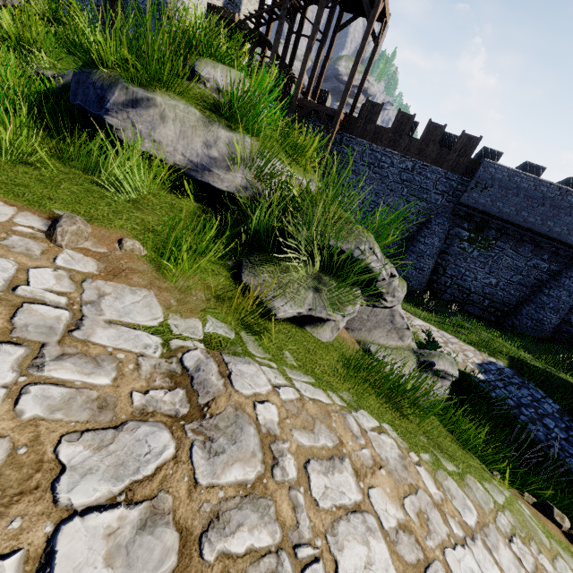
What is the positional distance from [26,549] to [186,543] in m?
0.51

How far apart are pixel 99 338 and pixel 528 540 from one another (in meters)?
3.82

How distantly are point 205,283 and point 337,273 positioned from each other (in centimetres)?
148

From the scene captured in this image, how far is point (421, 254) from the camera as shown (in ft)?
62.5

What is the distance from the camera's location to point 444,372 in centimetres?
478

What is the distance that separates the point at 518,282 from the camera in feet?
61.6

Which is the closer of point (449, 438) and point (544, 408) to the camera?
point (449, 438)

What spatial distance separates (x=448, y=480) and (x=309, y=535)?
1684 millimetres

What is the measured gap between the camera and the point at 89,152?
3.41 metres

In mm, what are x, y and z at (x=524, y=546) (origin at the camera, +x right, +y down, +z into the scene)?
(1967, 2153, 2371)

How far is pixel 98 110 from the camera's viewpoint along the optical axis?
3160mm

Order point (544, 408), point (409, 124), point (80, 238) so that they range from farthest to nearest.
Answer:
point (409, 124), point (544, 408), point (80, 238)

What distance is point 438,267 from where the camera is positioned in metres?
20.1

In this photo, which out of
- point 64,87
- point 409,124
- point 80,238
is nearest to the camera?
point 80,238

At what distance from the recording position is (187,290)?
8.48 ft

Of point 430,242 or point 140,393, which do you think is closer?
point 140,393

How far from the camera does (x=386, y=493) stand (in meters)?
1.83

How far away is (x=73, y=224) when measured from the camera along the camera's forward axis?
215 cm

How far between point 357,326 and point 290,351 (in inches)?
91.0

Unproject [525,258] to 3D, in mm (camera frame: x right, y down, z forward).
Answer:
(15108, -1786, 18141)

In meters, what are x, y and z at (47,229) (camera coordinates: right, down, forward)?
(-1.78, -0.42, 2.14)

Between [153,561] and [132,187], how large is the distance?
3293mm

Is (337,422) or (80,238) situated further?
(80,238)
